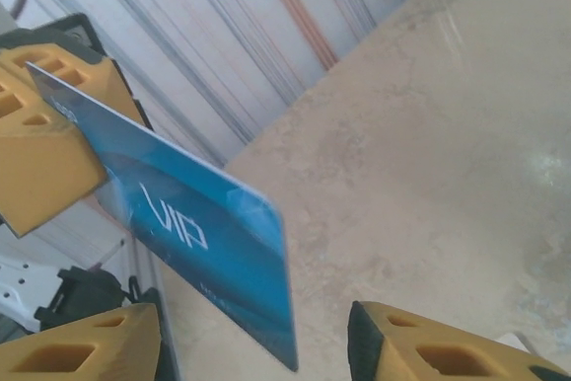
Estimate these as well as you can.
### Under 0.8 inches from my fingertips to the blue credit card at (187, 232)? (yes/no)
No.

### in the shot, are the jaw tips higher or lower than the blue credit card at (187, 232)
Lower.

